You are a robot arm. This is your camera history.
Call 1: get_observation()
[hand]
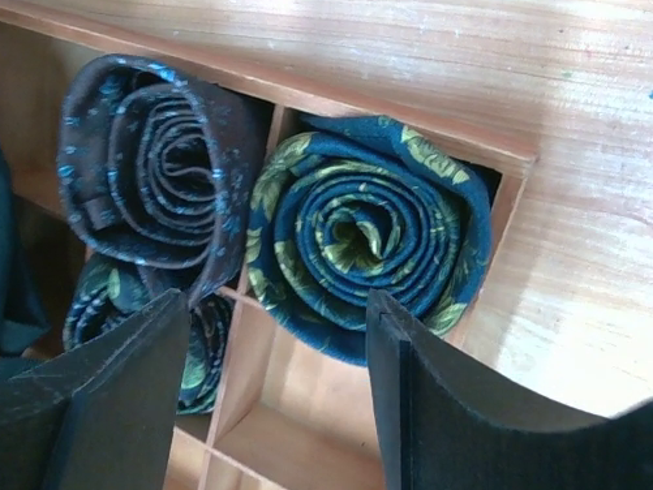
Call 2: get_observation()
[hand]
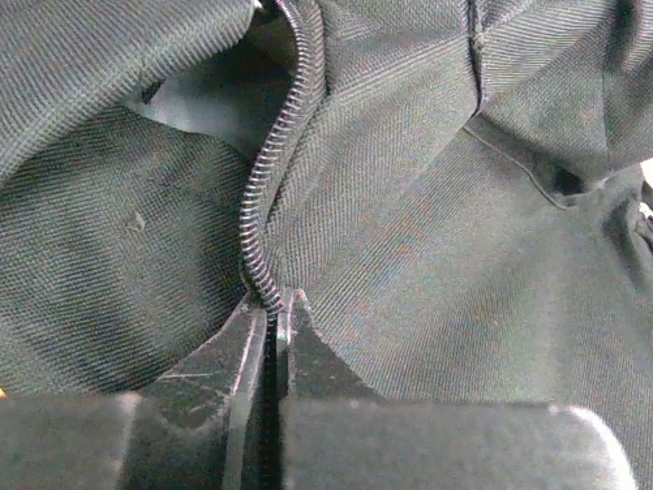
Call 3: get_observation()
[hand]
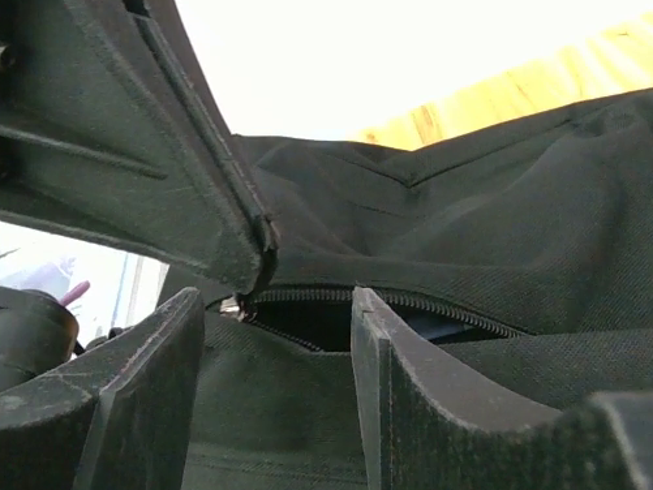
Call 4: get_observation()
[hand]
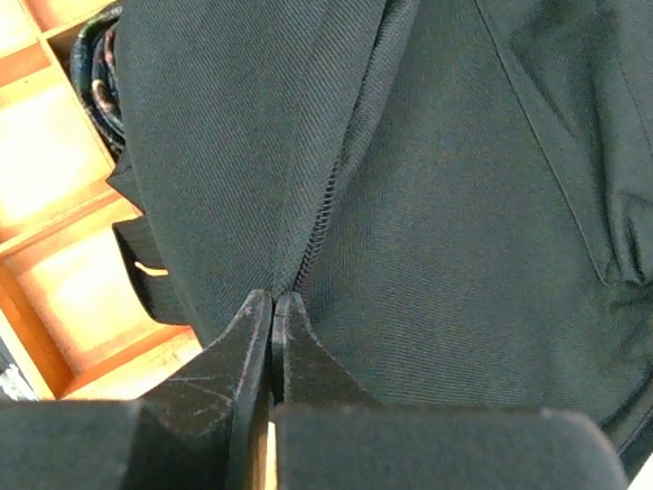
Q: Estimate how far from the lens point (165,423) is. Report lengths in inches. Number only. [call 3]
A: 4.3
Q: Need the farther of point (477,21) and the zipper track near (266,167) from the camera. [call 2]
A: point (477,21)
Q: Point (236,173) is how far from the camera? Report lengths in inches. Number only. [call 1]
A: 7.7
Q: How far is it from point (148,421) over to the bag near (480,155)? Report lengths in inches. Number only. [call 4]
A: 9.8
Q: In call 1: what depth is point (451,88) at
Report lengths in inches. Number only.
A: 8.9
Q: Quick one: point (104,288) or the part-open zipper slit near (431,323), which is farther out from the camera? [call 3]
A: point (104,288)
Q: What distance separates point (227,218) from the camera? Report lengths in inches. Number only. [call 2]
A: 7.2
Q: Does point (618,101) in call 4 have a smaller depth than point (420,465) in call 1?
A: No.
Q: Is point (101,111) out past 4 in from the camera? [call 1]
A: Yes.
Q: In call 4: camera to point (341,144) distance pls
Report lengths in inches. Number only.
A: 6.1
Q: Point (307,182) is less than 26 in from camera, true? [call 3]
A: Yes.
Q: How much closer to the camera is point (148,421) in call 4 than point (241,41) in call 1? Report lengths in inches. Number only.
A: 8.6
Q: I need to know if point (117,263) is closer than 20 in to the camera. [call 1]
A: Yes.
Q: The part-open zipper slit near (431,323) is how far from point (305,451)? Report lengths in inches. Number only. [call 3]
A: 2.5
